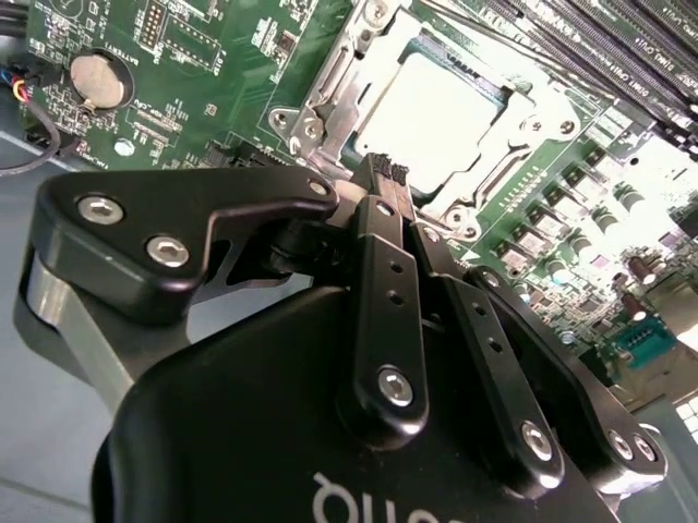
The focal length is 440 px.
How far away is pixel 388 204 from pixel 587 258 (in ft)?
0.368

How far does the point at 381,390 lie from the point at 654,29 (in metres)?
0.156

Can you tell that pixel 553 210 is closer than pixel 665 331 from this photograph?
Yes

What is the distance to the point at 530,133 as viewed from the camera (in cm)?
16.1

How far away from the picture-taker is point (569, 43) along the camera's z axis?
0.146 meters

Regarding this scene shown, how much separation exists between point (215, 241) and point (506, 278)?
157 mm

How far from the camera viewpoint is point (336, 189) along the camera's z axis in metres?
0.133

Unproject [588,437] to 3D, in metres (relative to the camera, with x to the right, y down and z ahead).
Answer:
(0.051, 0.037, 0.089)

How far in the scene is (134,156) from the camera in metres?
0.188

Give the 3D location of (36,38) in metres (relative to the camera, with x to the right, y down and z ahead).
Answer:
(-0.118, -0.085, 0.163)

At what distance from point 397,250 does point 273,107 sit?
95 millimetres

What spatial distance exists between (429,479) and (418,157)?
12.7 cm

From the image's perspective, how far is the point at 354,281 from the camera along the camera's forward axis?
0.095 metres

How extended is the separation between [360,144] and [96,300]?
11.7cm

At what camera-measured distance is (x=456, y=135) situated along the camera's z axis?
0.163 meters

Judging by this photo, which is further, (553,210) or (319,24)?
(553,210)

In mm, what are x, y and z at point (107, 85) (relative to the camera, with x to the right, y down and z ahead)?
(-92, -67, 165)

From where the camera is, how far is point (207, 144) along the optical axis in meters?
0.182

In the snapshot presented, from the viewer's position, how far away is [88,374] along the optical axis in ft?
0.244

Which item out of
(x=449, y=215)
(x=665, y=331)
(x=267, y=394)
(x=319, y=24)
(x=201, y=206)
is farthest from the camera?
(x=665, y=331)

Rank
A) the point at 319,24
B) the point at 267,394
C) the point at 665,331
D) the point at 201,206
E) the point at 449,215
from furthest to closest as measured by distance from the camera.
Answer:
1. the point at 665,331
2. the point at 449,215
3. the point at 319,24
4. the point at 201,206
5. the point at 267,394

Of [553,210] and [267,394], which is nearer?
[267,394]

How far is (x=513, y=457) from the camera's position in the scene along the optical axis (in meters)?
0.069
